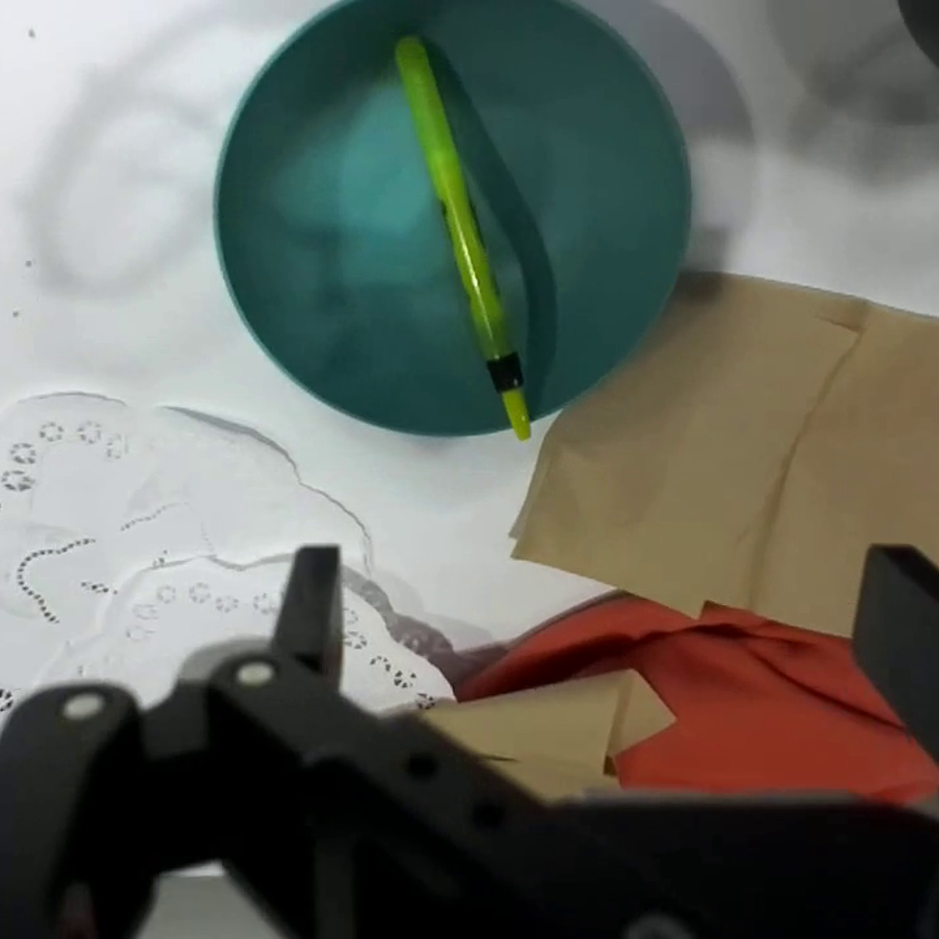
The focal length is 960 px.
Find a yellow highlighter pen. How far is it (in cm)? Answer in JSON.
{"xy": [412, 54], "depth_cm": 35.1}
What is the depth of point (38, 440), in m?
0.456
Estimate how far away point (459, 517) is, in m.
0.501
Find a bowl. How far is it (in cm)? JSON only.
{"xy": [337, 262], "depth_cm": 40.3}
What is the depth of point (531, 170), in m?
0.393
